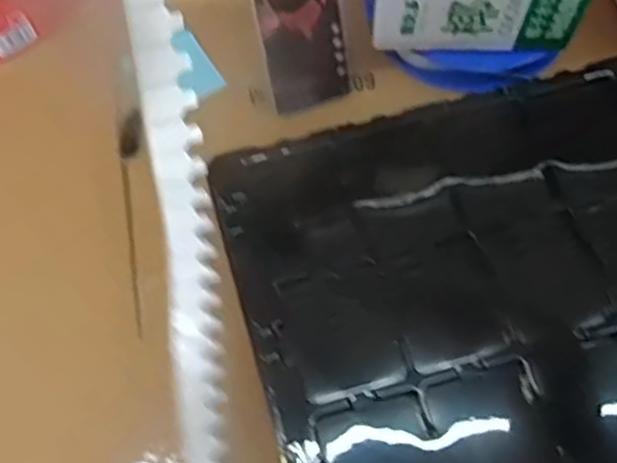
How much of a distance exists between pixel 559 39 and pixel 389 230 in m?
0.25

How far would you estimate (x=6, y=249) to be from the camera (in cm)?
74.7

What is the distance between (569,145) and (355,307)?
225 millimetres

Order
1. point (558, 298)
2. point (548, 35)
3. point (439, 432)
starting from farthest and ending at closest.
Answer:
point (548, 35) → point (558, 298) → point (439, 432)

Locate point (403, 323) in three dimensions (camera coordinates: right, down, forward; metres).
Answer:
(0.078, 0.075, 0.582)

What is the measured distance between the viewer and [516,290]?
0.56 metres

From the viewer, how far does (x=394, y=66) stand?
0.72m

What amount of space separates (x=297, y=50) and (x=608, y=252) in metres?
0.32

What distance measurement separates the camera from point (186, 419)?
1.689 feet

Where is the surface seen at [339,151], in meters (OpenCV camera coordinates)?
(0.026, -0.064, 0.596)

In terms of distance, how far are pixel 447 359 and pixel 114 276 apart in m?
0.39

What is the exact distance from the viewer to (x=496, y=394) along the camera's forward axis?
1.683 feet

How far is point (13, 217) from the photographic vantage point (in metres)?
0.76

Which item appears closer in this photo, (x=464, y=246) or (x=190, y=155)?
(x=190, y=155)

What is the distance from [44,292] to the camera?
2.474 feet

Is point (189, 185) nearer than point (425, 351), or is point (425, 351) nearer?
point (189, 185)

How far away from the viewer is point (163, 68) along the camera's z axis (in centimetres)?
39.7

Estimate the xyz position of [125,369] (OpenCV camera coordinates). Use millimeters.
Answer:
(-194, 146, 752)

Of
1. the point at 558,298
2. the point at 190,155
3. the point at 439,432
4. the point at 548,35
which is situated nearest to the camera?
the point at 190,155

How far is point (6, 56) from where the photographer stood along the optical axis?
0.73 meters

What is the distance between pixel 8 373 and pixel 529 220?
0.52m

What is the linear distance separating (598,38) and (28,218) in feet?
2.01

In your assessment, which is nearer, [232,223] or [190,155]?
[190,155]
